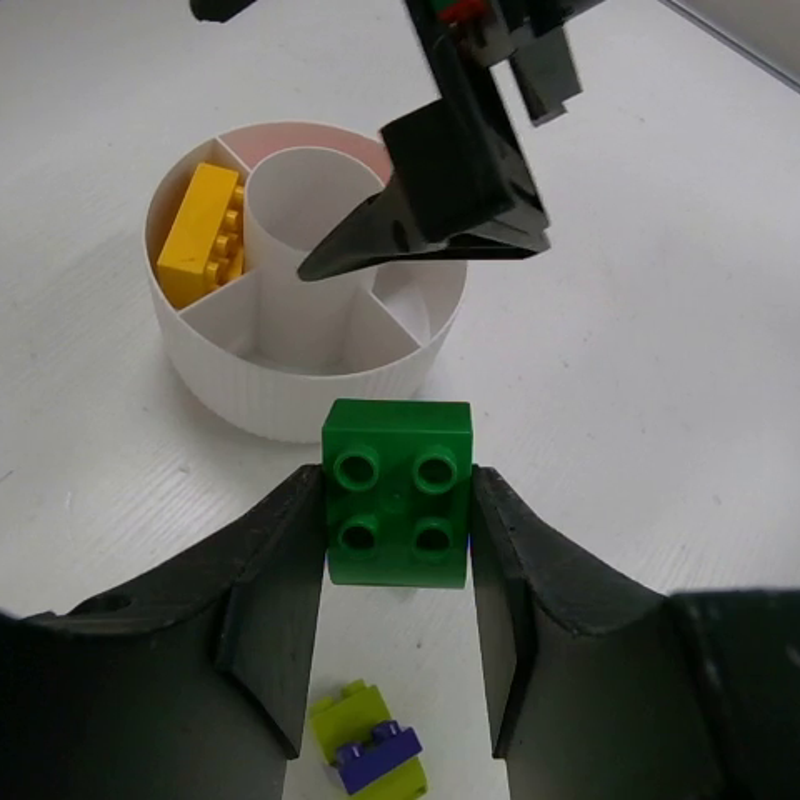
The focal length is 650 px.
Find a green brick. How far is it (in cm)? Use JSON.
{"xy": [395, 457], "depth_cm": 13.6}
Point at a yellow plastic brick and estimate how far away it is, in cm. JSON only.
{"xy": [200, 259], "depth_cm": 28.2}
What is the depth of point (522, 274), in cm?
44.3
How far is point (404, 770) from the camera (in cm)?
25.5
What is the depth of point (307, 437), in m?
0.324
